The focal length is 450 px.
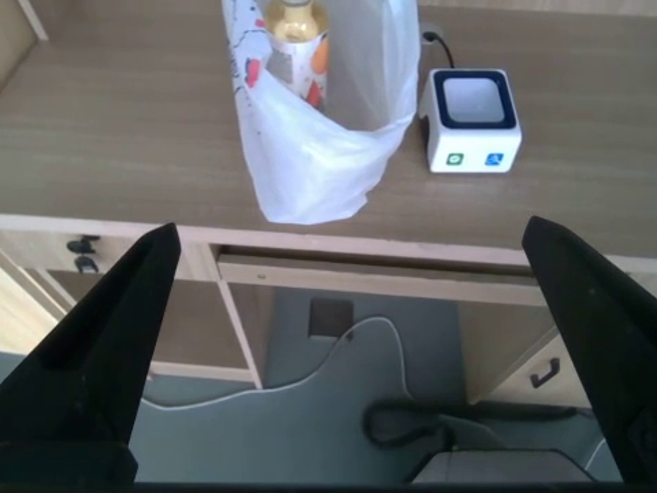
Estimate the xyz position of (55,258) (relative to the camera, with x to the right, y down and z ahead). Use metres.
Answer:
(-0.344, 0.015, 0.552)

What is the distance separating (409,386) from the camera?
1.064 metres

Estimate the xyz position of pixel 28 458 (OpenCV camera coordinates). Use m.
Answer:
(-0.045, 0.032, 0.065)

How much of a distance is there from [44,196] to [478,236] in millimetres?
460

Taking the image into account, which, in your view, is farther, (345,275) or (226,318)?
(226,318)

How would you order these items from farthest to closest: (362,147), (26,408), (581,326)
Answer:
(362,147)
(581,326)
(26,408)

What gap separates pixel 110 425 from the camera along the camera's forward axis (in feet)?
0.302

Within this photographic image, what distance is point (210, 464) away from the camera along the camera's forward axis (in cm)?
94.9

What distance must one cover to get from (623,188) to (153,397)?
983 mm

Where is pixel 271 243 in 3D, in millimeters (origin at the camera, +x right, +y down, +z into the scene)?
(-62, -3, 476)

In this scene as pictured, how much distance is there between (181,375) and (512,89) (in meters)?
0.896

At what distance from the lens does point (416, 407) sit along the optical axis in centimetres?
103.7

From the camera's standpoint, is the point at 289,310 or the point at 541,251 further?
the point at 289,310

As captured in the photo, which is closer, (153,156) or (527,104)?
(153,156)

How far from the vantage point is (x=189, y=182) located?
49.7 cm

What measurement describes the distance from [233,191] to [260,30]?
0.170 meters

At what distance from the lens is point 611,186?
1.723 feet

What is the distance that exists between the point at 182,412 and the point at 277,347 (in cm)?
26.0

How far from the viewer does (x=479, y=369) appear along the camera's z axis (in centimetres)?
97.5

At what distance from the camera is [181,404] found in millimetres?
1016

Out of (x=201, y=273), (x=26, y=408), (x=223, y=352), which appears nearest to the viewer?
(x=26, y=408)

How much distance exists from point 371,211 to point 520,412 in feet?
2.595

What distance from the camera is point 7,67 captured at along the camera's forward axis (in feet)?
1.957
